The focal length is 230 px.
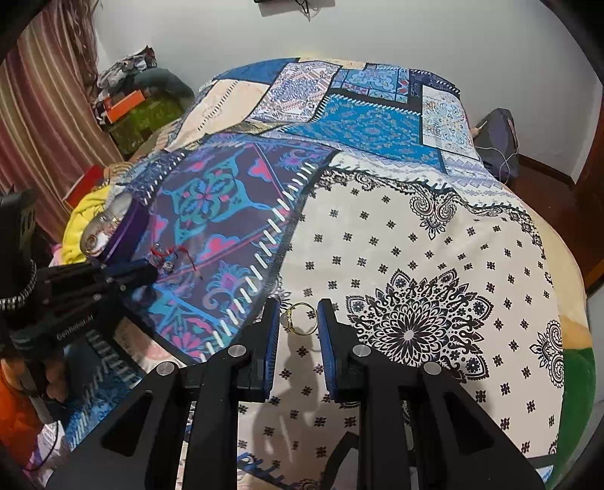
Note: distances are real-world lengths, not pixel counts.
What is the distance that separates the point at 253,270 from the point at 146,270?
9.7 cm

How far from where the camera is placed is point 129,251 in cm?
20.4

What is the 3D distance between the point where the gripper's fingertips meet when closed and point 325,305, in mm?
25

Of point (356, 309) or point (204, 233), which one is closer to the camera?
point (356, 309)

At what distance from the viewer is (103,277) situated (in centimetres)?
14.4

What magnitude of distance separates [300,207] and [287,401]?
144mm

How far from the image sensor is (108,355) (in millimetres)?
140

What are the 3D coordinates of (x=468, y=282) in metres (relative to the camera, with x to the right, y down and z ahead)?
(0.103, 0.020, 0.109)

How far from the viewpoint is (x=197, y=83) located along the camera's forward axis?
1240mm

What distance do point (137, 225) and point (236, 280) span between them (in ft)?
0.463

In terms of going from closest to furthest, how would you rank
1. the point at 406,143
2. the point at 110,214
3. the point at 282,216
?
the point at 282,216, the point at 110,214, the point at 406,143

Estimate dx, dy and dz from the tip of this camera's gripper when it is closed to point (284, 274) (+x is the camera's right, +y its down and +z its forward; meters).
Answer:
(-0.008, -0.018, 0.045)

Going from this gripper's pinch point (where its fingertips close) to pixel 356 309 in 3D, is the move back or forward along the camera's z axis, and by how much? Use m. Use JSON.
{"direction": "forward", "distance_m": 0.022}

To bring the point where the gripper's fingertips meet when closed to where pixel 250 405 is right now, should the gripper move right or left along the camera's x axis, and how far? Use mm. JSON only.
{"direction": "left", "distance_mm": 29}

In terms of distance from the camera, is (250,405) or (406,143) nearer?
(250,405)

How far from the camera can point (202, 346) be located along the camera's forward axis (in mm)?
147

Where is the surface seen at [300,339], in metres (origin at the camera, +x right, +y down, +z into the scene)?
(0.004, 0.059, 0.146)

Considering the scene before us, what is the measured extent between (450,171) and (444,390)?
0.312 m

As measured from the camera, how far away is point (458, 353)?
85 mm

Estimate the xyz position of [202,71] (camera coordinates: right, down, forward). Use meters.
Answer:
(-0.626, -1.215, 1.149)

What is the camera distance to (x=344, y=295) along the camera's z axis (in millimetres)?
159

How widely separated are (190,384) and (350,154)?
0.253 m

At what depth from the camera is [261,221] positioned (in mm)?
190

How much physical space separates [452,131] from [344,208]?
401mm

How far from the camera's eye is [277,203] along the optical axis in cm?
19.3

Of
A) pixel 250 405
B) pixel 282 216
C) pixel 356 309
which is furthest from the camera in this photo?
pixel 282 216

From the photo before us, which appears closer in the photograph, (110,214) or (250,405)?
(250,405)
